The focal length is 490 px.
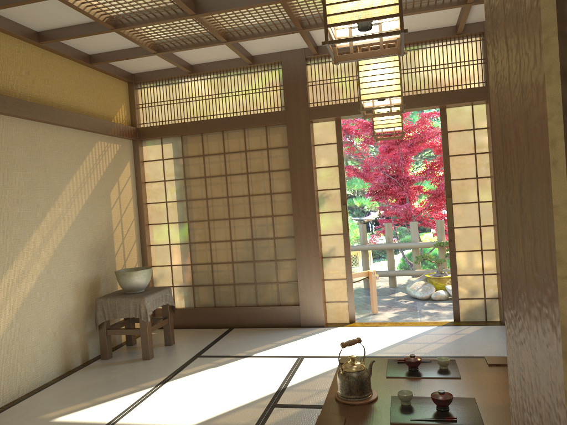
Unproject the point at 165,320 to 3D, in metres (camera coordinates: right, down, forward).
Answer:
(-1.18, 1.08, 4.91)

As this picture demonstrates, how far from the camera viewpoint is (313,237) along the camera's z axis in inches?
208

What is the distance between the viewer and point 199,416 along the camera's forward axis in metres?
3.23

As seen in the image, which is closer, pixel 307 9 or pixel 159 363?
pixel 307 9

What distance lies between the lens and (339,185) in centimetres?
540

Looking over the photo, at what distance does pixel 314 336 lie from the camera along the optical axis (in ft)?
16.2

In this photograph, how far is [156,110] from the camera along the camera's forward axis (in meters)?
5.76

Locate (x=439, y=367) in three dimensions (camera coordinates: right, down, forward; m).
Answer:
(0.90, 0.90, 2.84)

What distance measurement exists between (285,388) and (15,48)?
11.5 ft

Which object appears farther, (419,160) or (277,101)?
(419,160)

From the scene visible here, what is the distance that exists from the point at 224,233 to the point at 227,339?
121 centimetres

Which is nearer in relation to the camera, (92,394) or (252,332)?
(92,394)

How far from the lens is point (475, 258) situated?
200 inches

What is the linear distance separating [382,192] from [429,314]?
9.30 ft

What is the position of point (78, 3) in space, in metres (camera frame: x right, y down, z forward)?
(-1.50, -1.53, 3.60)

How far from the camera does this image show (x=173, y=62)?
16.7ft

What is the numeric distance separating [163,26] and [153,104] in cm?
167

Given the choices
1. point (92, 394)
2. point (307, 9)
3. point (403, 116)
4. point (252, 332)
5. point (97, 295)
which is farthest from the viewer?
point (403, 116)

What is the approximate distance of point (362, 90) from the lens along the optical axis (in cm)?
253

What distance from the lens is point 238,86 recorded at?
5.51 m

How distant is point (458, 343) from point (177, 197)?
3.39m

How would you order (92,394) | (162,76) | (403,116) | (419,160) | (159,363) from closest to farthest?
1. (92,394)
2. (159,363)
3. (162,76)
4. (403,116)
5. (419,160)

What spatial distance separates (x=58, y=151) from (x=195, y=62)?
72.0 inches
